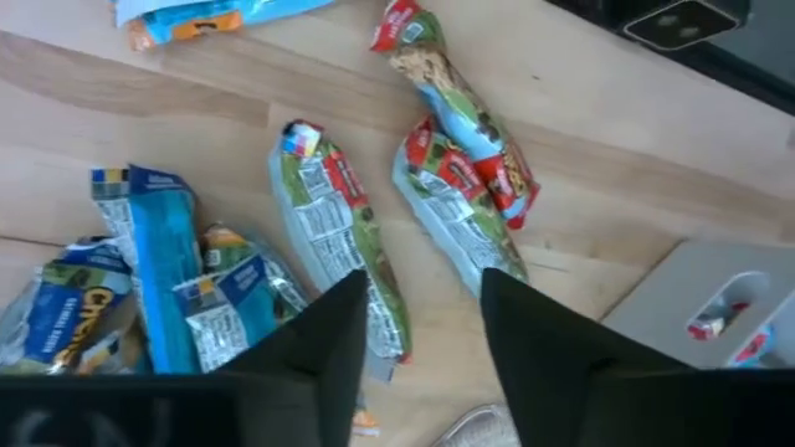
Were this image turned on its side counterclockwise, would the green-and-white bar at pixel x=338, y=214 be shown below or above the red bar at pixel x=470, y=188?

below

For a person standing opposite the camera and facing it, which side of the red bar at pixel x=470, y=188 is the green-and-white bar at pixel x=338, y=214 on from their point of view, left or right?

right

